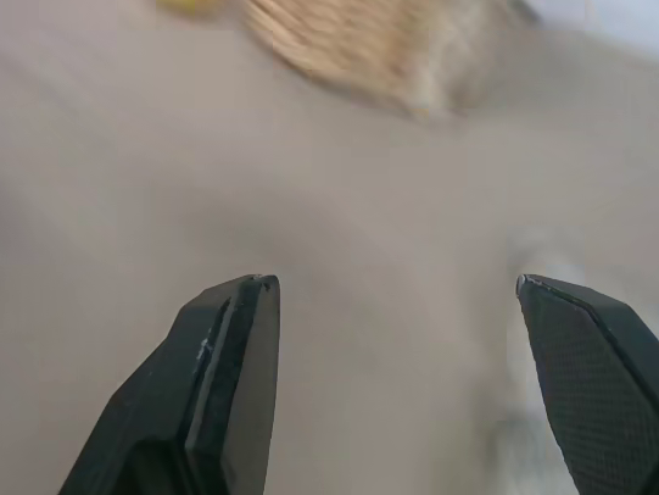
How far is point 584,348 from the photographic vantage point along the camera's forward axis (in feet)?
0.245

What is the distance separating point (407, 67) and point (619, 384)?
11.86 inches

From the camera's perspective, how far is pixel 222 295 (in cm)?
8.2

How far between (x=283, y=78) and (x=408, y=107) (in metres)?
0.096

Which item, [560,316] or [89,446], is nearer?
[89,446]

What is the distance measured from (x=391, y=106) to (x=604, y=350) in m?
0.306

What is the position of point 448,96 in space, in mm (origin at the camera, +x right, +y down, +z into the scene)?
(85, -108, 336)

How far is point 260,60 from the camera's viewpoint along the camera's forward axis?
371 mm

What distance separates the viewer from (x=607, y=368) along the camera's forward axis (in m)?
0.068

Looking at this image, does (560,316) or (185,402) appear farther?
(560,316)

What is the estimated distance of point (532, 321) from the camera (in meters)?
0.098

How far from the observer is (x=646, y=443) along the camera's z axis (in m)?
0.059

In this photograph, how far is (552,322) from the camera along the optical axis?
0.088 m

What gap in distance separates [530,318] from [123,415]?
0.079 metres

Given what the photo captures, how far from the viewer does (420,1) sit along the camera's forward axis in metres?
0.302

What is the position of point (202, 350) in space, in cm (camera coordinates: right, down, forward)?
(-1.8, 1.4, 6.8)

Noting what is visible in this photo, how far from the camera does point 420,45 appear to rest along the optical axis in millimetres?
318

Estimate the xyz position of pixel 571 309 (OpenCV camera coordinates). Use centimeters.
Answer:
(4.2, 1.1, 8.0)

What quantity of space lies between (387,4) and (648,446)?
31.1 cm
